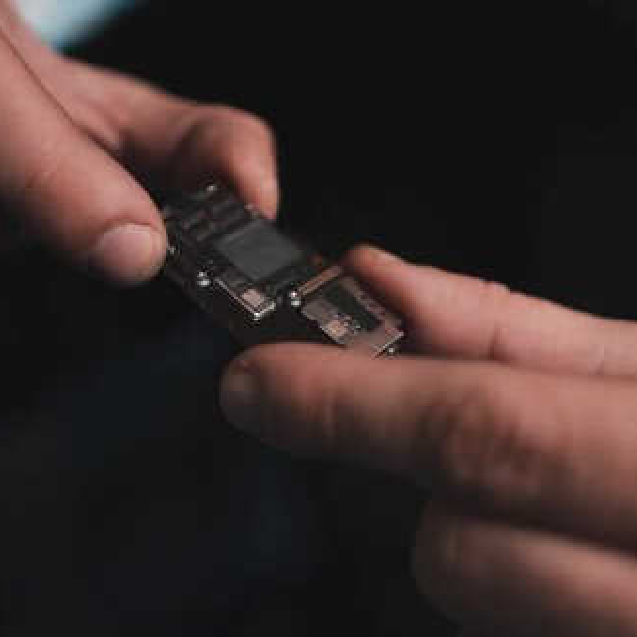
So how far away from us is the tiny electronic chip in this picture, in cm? ~23.4 centimeters
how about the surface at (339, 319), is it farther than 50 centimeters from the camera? nope
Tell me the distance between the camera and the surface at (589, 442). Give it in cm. ~18.8 centimeters
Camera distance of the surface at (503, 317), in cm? ~22.5 centimeters
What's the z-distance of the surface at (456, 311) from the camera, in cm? ~22.4 centimeters
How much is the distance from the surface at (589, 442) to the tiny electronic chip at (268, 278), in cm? ~6.2 centimeters
